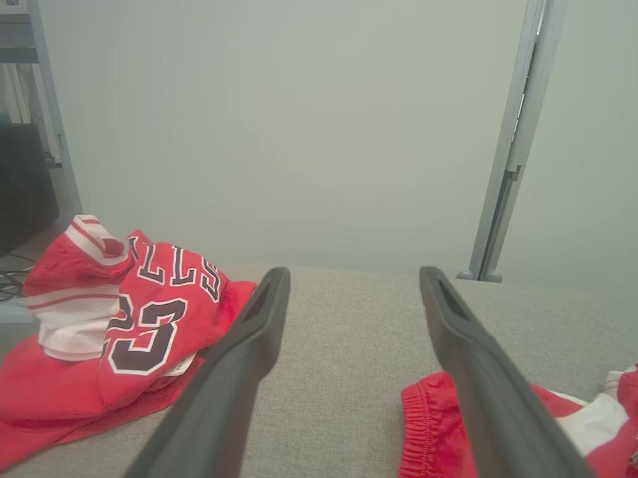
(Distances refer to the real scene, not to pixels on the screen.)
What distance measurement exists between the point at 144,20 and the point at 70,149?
0.324m

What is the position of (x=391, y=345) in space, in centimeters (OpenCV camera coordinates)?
(6.8, 10.1, 30.7)

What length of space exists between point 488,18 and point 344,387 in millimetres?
661

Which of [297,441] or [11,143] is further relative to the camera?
[11,143]

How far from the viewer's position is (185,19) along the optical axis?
0.615 metres

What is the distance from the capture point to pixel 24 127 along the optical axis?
1.345 meters

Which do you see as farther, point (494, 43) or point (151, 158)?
point (151, 158)

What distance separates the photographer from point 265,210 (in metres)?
0.750

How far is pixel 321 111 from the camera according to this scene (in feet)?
2.129

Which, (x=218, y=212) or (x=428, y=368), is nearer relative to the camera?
(x=428, y=368)

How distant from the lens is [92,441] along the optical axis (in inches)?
9.11

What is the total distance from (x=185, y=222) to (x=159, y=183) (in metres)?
0.100

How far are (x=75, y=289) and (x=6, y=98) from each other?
8.530 feet

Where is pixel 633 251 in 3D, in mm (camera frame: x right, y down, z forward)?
(734, 33, 672)

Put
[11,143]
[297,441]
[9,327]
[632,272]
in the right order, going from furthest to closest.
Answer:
[11,143] → [9,327] → [632,272] → [297,441]

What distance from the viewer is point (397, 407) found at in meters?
0.244

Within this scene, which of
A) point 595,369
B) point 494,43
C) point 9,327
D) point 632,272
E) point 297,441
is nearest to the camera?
point 297,441

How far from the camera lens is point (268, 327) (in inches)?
3.21

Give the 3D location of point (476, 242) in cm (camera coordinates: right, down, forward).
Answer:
(36.1, 0.9, 71.9)

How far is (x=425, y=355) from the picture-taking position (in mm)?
293

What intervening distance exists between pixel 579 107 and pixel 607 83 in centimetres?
6.7

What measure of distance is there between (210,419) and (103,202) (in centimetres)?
87.6

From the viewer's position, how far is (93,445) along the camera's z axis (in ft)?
0.750
